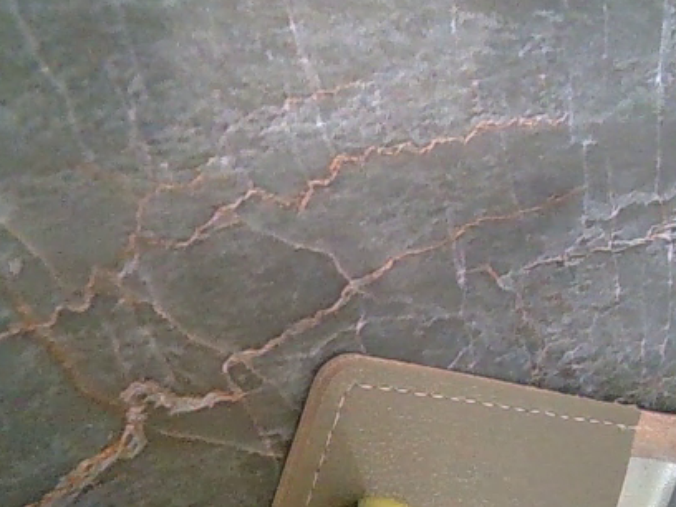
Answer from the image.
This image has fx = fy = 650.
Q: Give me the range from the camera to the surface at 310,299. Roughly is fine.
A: 83mm
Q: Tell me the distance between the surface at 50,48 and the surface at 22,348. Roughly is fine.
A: 31mm
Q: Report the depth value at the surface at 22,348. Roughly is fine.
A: 69mm
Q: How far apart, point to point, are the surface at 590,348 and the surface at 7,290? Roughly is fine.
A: 86mm
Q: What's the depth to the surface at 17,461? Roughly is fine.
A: 72mm
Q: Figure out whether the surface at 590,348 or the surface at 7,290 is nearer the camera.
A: The surface at 7,290
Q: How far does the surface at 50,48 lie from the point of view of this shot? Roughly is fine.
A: 65mm
